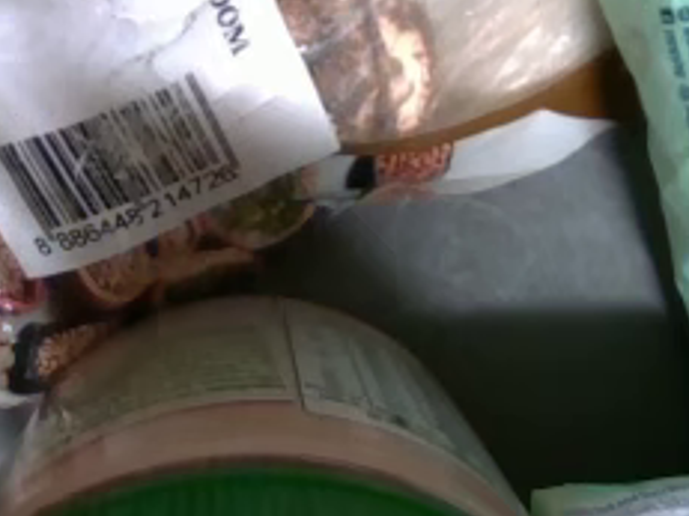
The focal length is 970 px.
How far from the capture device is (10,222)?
106 millimetres

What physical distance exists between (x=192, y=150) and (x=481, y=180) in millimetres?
44

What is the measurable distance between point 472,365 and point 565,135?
35mm

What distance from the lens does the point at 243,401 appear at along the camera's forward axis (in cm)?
8.7

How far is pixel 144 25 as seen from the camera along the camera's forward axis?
0.10 m

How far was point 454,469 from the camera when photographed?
88 mm

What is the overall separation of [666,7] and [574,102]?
22 millimetres

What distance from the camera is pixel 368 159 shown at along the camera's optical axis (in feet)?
0.38

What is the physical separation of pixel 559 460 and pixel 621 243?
0.110ft

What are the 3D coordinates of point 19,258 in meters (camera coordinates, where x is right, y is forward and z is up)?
(-0.038, 0.110, 0.000)

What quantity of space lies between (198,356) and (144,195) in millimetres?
19

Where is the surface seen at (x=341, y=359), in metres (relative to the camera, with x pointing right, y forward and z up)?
(-0.001, 0.106, -0.011)

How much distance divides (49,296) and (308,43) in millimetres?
43

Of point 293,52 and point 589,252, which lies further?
point 589,252

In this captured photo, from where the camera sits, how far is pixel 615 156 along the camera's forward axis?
13.7 centimetres

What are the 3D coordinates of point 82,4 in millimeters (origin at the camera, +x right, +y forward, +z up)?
(-26, 93, 25)

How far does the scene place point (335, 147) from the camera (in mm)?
112

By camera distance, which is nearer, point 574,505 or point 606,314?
point 574,505

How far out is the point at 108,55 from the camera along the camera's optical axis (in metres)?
0.10

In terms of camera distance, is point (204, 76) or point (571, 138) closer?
point (204, 76)

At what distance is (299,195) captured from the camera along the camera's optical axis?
0.381ft
